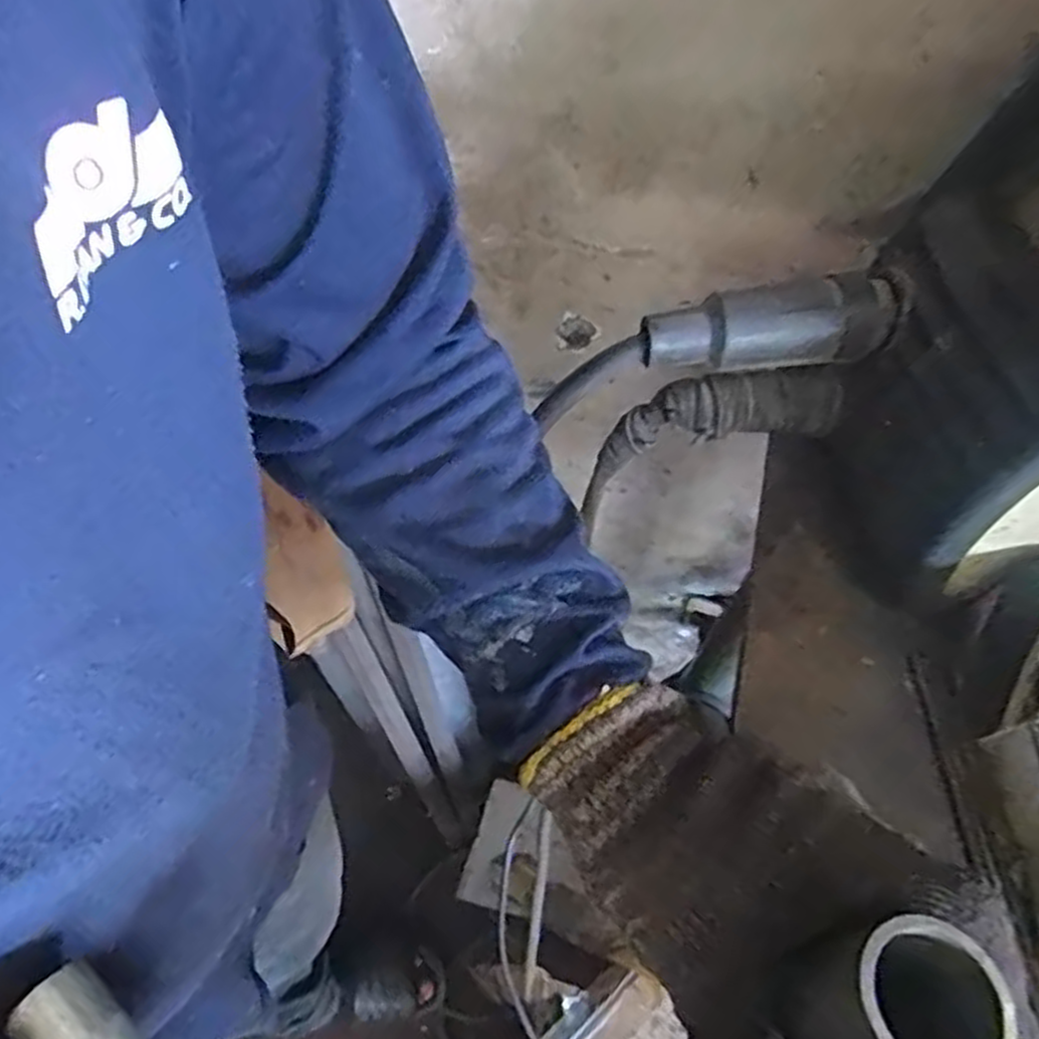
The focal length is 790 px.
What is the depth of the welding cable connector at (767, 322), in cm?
34.7
